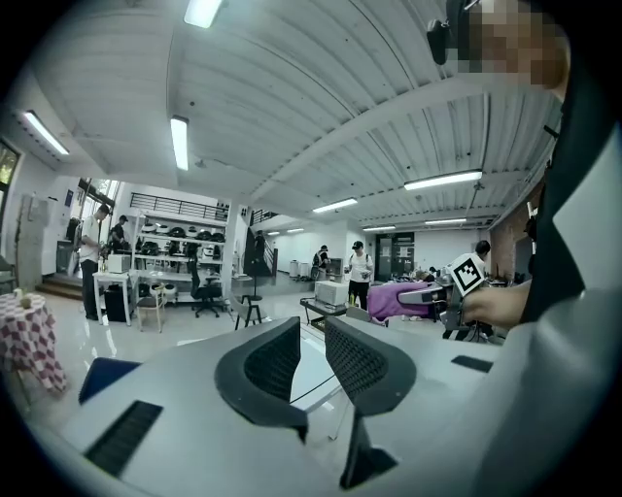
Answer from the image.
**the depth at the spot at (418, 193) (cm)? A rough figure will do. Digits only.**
308

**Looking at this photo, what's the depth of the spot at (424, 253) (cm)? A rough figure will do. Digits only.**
494

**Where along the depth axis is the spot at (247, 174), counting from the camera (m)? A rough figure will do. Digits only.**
2.90

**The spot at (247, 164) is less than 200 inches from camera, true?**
yes

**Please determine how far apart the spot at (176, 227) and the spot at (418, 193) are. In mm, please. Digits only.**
5796

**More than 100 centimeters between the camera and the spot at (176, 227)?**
yes

